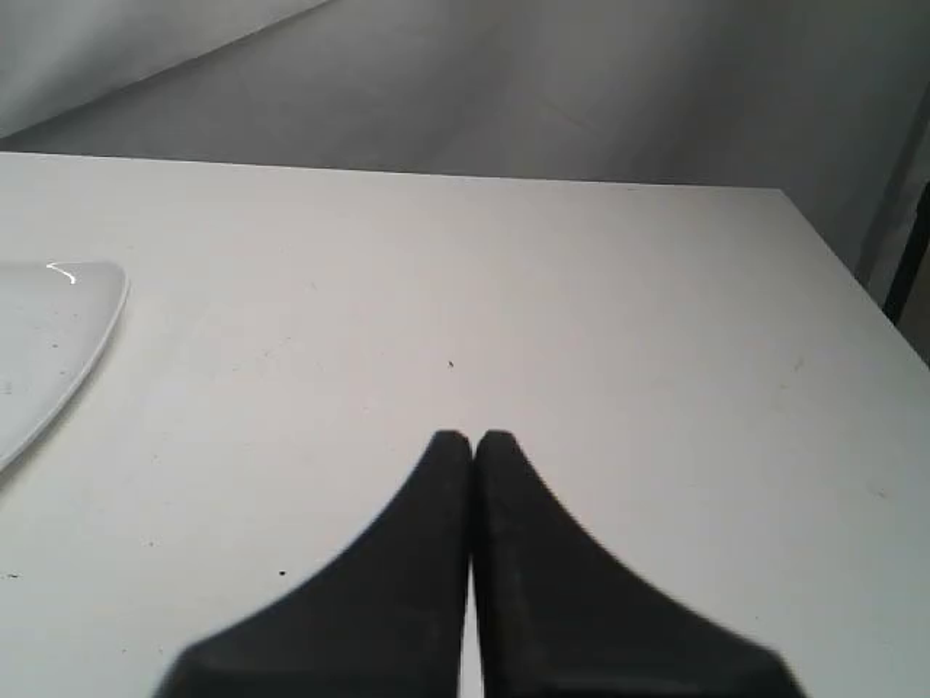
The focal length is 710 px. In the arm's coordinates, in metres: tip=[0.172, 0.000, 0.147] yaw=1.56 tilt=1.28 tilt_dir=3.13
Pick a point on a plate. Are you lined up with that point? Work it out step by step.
Plate: pixel (51, 327)
Where the gripper would land if lowered vertically: below the picture
Offset right in the picture ≈ -0.237 m
Offset up in the picture ≈ 0.261 m
Picture right, in the arm's axes = (cos(yaw), sin(yaw)) = (cos(1.56), sin(1.56)) = (0.011, 1.000)
Picture up, in the arm's axes = (-sin(yaw), cos(yaw)) = (-1.000, 0.011)
Move = offset right · picture right + offset up · picture up = -0.237 · (0.011, 1.000) + 0.261 · (-1.000, 0.011) = (-0.264, -0.234) m
New position = tip + move = (0.172, 0.000) + (-0.264, -0.234) = (-0.092, -0.234) m
Distance to move = √((-0.264)² + (-0.234)²) = 0.353 m
Lined up (within 0.02 m)? 0.353 ≥ 0.02, so no
